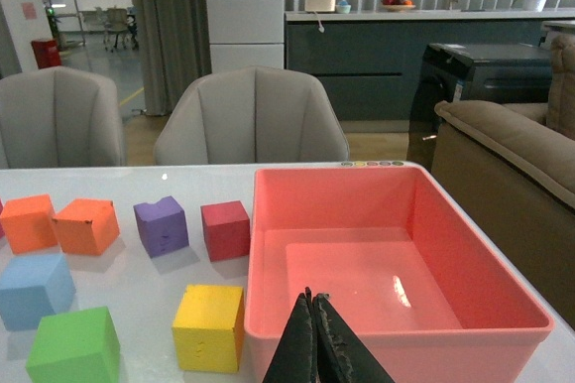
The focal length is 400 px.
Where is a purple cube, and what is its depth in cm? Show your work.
Position in the image: (161, 220)
Edges: (156, 202), (169, 251)
Apparent span = √((169 - 156)² + (251 - 202)²) = 51 px
Real span ≈ 7.3 cm
Distance = focal length · real span / apparent span = 400 · 7.3 / 51 = 57.3 cm
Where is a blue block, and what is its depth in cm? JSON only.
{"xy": [36, 288], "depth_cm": 42.2}
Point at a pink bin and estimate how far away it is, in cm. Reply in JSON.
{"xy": [375, 237], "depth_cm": 59.8}
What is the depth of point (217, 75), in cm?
102.5
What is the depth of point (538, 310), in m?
0.320
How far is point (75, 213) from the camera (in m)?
0.562
